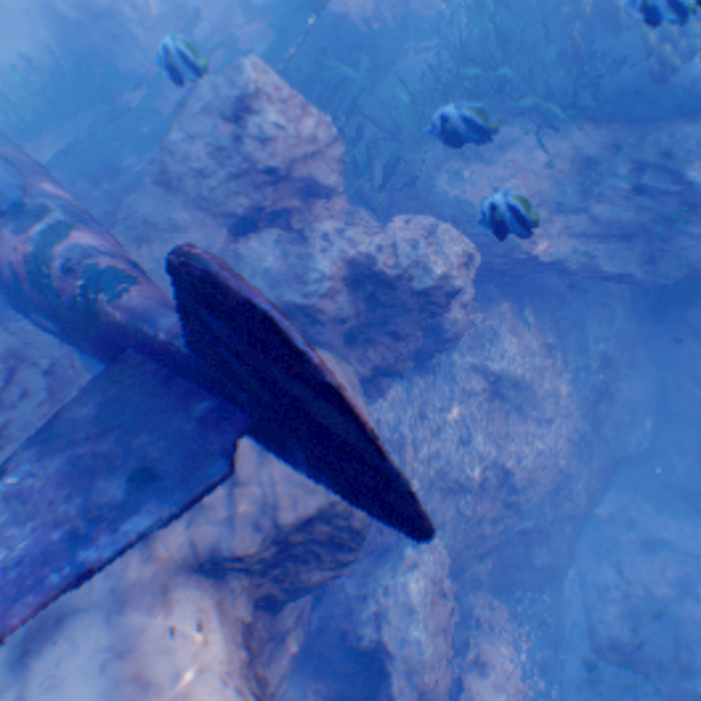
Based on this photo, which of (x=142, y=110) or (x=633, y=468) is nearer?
(x=142, y=110)

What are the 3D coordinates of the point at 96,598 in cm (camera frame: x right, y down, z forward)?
(-164, 161, 630)

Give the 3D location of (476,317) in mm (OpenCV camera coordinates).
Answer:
(1572, -442, 10237)

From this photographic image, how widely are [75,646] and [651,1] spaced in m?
6.40

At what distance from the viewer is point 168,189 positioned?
28.8ft

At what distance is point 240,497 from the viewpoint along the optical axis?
6.70 metres

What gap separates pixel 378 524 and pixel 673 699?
231 inches

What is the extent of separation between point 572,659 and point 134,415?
43.9 ft

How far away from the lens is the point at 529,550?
11.6 m

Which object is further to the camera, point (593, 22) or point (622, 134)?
point (593, 22)

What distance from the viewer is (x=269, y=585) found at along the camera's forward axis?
23.0 feet

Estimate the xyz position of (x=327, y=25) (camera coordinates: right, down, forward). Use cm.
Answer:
(-32, -516, 1304)

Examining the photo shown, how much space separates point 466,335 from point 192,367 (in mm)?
5039

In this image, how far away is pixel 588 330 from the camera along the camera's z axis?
1104 cm

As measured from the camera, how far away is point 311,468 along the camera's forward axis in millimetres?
5313

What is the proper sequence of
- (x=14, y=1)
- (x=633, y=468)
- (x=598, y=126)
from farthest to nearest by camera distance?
(x=14, y=1)
(x=633, y=468)
(x=598, y=126)

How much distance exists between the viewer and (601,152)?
10.5 meters

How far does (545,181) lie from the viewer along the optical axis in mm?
10245

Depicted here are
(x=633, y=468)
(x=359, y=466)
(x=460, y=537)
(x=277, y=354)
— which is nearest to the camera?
(x=277, y=354)

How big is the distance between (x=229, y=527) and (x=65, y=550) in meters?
1.80

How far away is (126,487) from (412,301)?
11.8ft

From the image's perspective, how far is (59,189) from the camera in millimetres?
8617

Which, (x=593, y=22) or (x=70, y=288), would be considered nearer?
(x=70, y=288)
